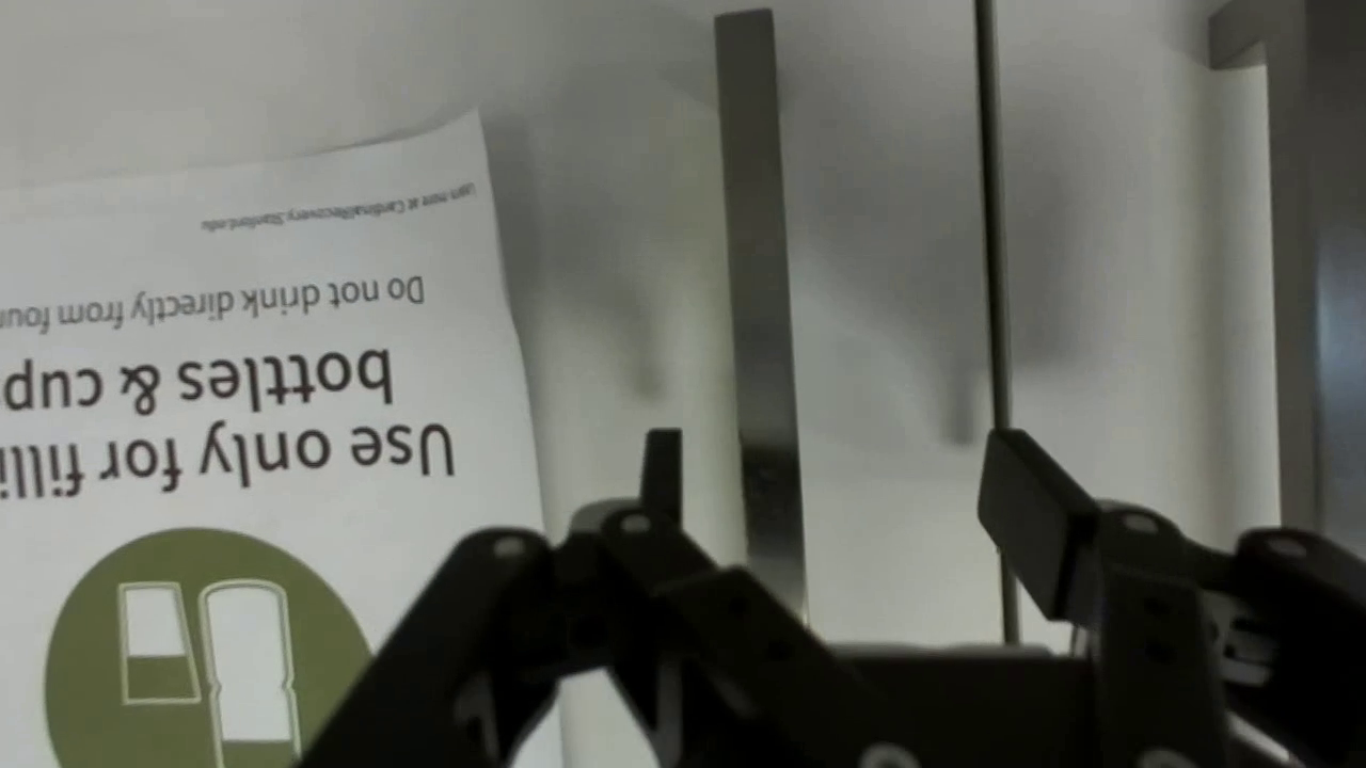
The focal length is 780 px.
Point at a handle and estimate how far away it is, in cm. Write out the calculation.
Location: (760, 267)
Opposite edges: (732, 315), (790, 311)
Span in the image = sqrt((790 - 732)**2 + (315 - 311)**2) = 58 px
Physical span ~ 1.3 cm
Distance from the camera = focal length * physical span / span in the image = 780 * 1.3 / 58 = 17.5 cm
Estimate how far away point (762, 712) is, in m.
0.08
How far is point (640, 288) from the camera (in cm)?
19.4
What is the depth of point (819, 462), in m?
0.19
